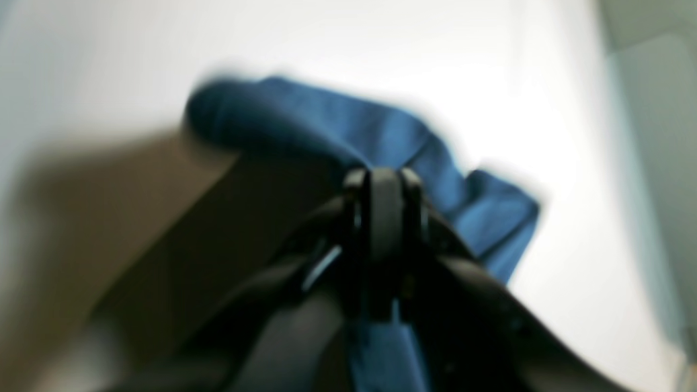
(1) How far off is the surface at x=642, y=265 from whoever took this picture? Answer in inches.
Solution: 20.7in
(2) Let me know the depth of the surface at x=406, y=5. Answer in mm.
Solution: 328mm
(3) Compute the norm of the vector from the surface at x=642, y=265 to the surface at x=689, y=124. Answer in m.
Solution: 0.224m
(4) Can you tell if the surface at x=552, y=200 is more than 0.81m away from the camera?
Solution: no
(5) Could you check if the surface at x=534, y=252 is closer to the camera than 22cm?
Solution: no
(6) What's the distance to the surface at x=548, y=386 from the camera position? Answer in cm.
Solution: 4.8cm
